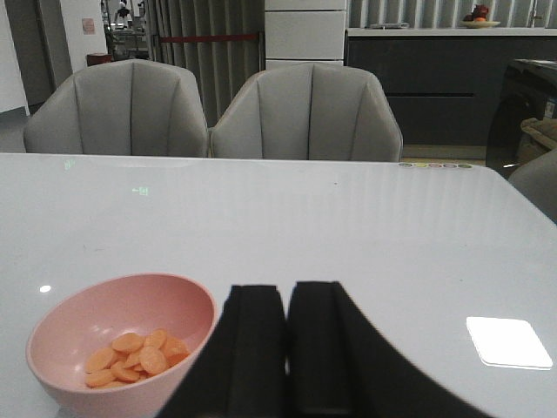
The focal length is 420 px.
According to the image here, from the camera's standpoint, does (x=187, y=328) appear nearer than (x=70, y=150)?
Yes

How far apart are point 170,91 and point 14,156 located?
0.405 metres

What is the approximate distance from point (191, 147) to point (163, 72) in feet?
0.789

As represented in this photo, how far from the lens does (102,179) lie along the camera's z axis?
782mm

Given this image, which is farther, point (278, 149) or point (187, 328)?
point (278, 149)

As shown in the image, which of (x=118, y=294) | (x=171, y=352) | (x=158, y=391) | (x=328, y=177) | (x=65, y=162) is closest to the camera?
(x=158, y=391)

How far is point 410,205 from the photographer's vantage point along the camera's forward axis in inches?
25.69

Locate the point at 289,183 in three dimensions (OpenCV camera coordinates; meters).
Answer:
(0.013, -0.029, 0.750)

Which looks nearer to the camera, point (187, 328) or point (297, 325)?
point (297, 325)

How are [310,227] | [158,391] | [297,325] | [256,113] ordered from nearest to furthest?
[297,325] < [158,391] < [310,227] < [256,113]

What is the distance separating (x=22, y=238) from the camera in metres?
0.574

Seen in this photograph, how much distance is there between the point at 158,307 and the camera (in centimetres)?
37.3

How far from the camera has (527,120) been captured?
155.4 centimetres

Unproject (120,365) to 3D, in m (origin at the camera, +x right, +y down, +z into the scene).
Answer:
(-0.126, 0.129, 0.337)

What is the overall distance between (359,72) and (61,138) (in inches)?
31.52

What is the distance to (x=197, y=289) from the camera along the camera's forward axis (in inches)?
14.08

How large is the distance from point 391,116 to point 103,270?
0.756 metres

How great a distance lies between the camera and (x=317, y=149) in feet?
3.743

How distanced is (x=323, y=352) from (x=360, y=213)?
55.7cm

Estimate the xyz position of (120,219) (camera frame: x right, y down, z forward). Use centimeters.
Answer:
(-23.5, 2.9, 62.4)

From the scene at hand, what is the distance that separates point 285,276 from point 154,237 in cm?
20.0

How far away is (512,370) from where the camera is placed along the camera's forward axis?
34.9cm

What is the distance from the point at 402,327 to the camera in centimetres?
39.8
